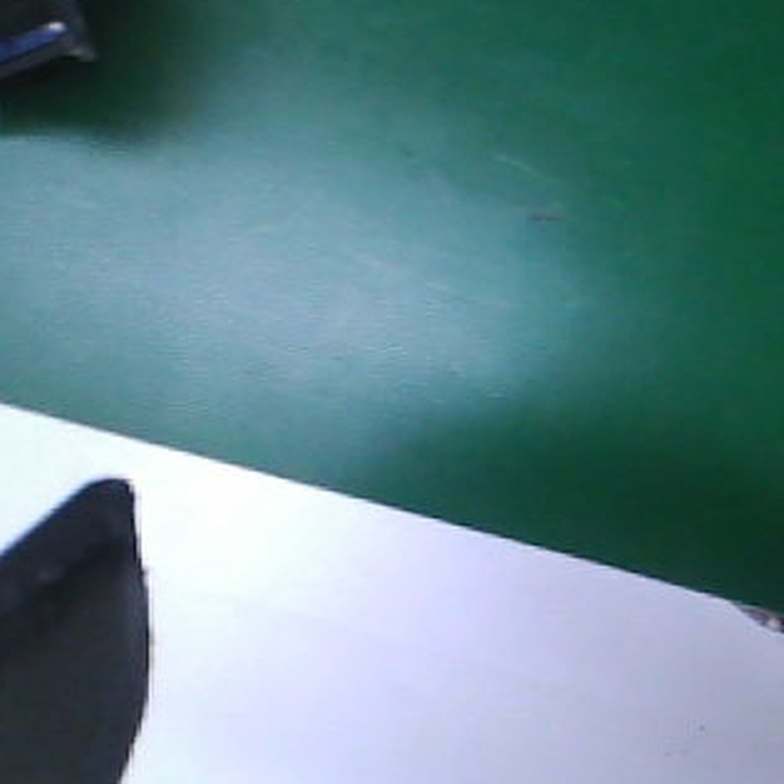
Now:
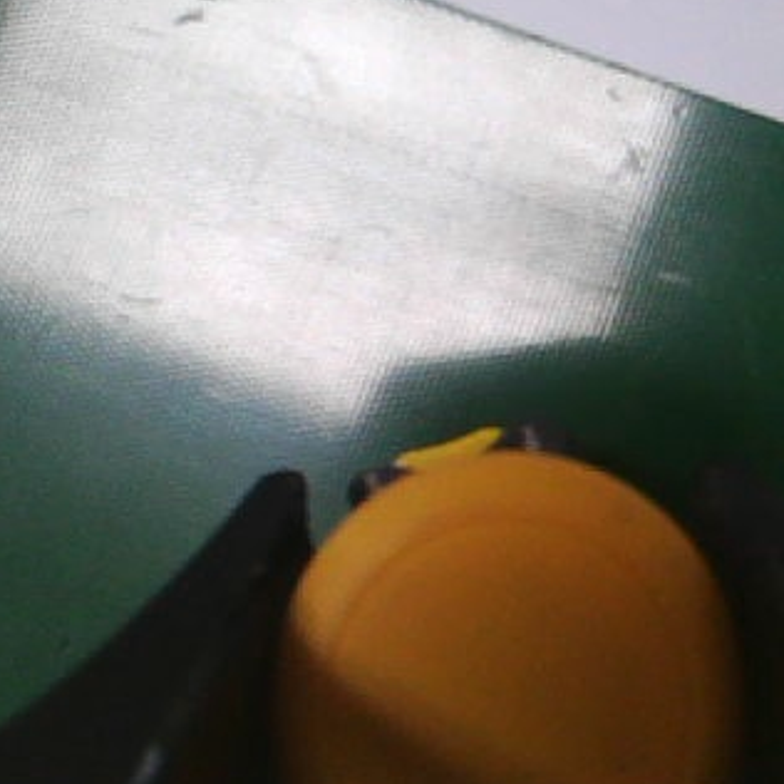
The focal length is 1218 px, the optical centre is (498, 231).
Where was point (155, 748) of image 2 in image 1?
on the gripper
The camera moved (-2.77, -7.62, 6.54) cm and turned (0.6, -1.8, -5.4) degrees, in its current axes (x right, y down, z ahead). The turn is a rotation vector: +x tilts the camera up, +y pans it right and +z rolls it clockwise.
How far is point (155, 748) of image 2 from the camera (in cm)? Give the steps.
Same point in image 1: it moves with the camera, so can't triangulate
Estimated depth ≈ 7.1 cm
